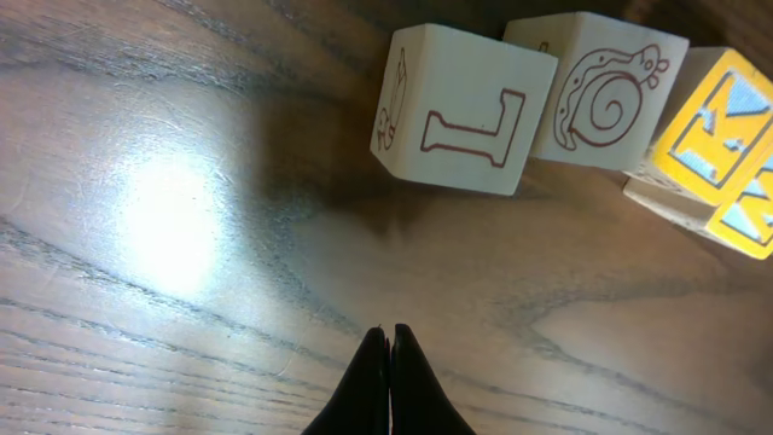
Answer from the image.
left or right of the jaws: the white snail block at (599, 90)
Relative to the gripper, the white snail block at (599, 90) is on the right.
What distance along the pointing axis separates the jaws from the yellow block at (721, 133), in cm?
Moving straight along its axis, the tool tip reaches the level of the yellow block at (721, 133) after 2.2 cm.
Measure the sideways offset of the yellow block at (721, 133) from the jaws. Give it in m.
The side offset from the fingertips to the yellow block at (721, 133) works out to 0.082 m right.
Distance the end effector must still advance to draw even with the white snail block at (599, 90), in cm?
The approach-axis offset between the TCP and the white snail block at (599, 90) is 1.6 cm.
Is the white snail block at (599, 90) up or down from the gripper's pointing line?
For pointing at the white snail block at (599, 90), the required vertical shift in the gripper's own frame is up.
